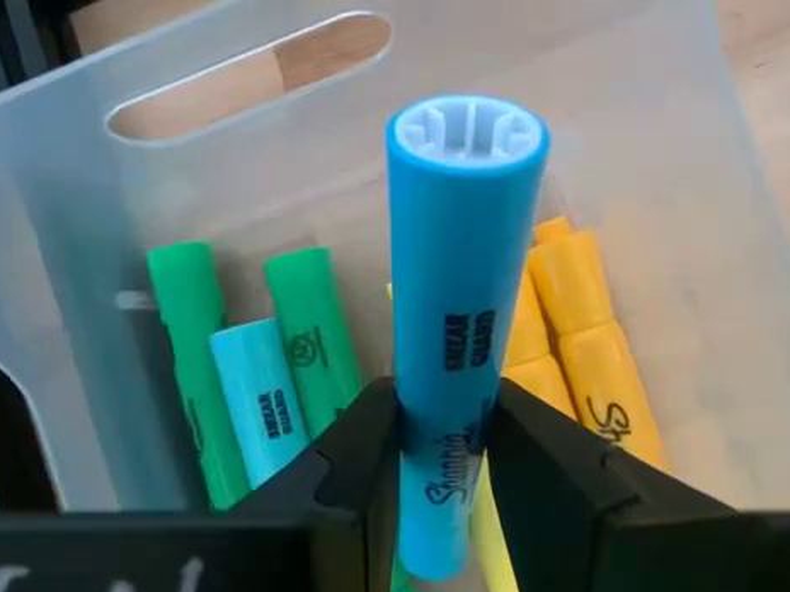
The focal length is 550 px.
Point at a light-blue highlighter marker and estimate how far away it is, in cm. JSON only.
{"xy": [469, 143], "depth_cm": 6.5}
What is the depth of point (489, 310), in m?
0.074
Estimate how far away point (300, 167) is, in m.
0.167
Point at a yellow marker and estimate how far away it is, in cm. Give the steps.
Position in the image: (564, 261)
Edges: (562, 360), (625, 339)
Span in the image = √((625 − 562)² + (360 − 339)²) = 66 px
Actual span ≈ 1.6 cm
Depth = focal length × actual span ÷ span in the image = 550 × 1.6 ÷ 66 = 13.3 cm
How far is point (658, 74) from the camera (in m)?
0.153
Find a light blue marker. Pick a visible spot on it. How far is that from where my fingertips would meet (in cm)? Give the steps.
Where the fingertips would meet: at (447, 407), depth ≈ 11.0 cm
Light blue marker: at (246, 346), depth ≈ 14.4 cm
Ahead = object depth − fingertip depth = 14.4 − 11.0 = 3.4 cm
Right of the fingertips ≈ -4.9 cm
Down from the fingertips ≈ -1.0 cm
Total distance = √(ahead² + right² + down²) = √(3.4² + (-4.9)² + (-1.0)²) = 6.0 cm
